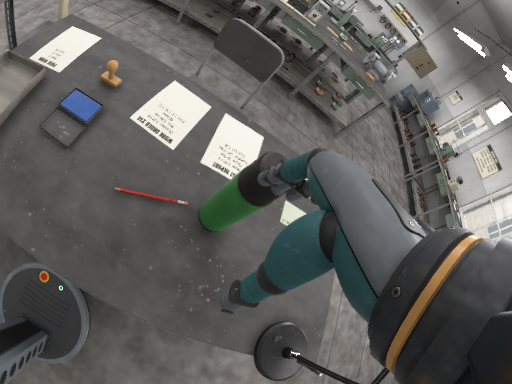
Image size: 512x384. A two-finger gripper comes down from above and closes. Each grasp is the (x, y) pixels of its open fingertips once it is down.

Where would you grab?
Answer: [[101, 68], [123, 72]]

